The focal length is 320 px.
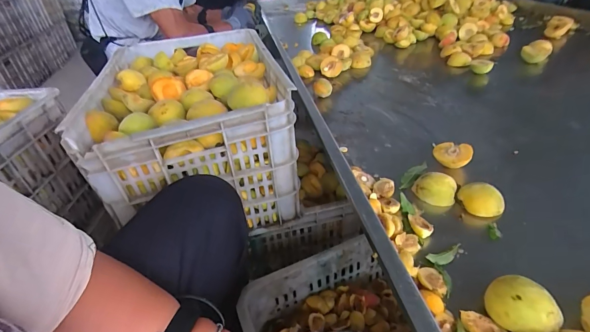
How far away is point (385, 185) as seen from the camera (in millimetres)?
521

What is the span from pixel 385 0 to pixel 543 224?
1207 mm

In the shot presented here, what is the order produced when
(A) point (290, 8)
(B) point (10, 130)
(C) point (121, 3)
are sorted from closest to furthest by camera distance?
(B) point (10, 130)
(C) point (121, 3)
(A) point (290, 8)

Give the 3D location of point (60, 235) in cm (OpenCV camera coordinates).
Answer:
(-20.2, 6.0, 27.4)

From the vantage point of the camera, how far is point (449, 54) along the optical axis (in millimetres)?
1025

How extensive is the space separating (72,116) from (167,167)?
171 mm

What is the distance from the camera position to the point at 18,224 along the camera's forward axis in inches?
9.45

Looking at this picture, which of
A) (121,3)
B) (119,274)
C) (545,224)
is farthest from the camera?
(121,3)

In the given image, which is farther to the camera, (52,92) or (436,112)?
(436,112)

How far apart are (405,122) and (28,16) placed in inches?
102.03

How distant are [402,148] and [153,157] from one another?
1.492ft

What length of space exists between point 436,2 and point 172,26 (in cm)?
101.9

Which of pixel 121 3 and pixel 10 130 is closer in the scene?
pixel 10 130

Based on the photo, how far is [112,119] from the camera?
0.550 m

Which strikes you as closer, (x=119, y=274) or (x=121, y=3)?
(x=119, y=274)

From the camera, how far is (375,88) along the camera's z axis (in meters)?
0.873

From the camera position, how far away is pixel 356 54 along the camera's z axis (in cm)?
102.1

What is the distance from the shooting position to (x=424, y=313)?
30.9 cm

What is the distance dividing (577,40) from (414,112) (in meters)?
0.818

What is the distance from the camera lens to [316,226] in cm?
73.8

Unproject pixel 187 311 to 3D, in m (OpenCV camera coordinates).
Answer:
(-0.113, 0.153, 0.332)

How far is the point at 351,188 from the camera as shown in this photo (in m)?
0.474

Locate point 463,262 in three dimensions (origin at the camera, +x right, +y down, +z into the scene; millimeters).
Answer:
(220, 126, 415)
